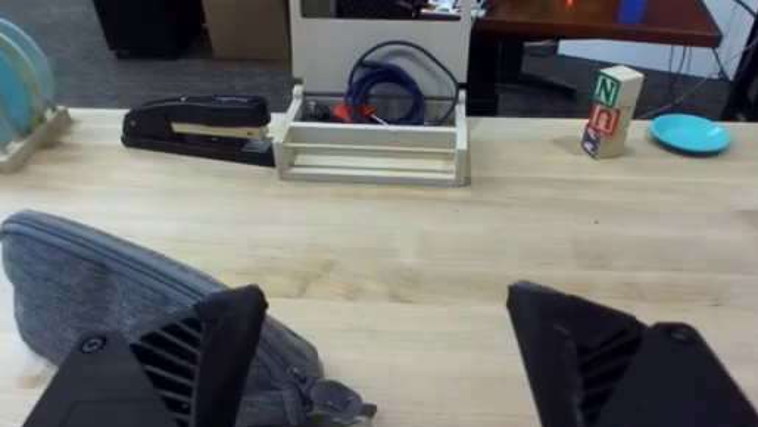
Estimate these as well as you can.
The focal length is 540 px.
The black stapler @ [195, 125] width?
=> My estimate is 6.1 cm.
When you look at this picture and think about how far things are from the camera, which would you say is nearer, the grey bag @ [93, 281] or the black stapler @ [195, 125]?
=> The grey bag is closer to the camera.
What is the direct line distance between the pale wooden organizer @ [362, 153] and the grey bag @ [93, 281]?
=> It comes to 29.8 cm.
